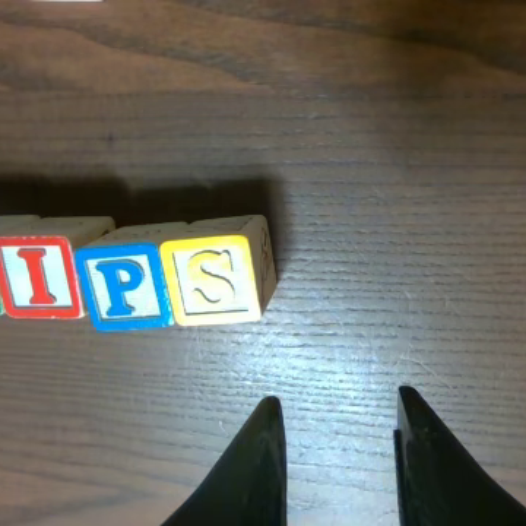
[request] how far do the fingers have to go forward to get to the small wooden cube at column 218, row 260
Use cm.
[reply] 7 cm
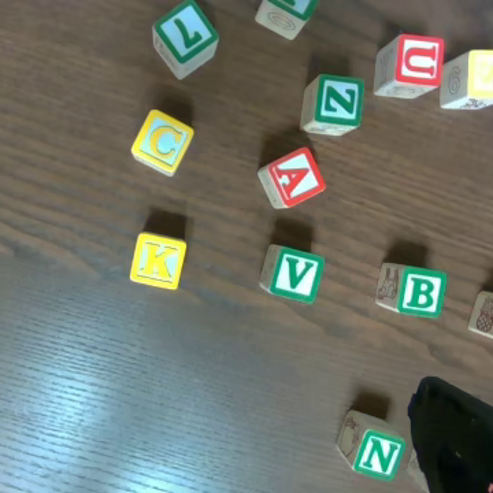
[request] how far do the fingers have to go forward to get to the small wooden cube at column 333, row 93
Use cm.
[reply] 22 cm
